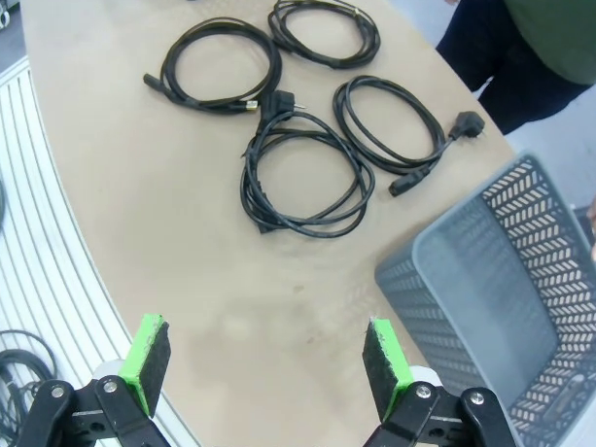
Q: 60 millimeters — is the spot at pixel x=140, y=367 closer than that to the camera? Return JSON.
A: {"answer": false}
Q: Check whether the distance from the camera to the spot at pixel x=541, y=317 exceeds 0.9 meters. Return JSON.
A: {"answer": false}
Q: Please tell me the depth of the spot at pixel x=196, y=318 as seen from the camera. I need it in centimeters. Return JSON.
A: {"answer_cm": 36.9}
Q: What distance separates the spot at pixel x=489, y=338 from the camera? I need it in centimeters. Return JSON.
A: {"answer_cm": 40.4}
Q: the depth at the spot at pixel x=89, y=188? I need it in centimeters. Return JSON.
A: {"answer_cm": 38.7}
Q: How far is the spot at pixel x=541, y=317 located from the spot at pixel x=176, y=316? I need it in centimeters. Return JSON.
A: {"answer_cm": 49.6}
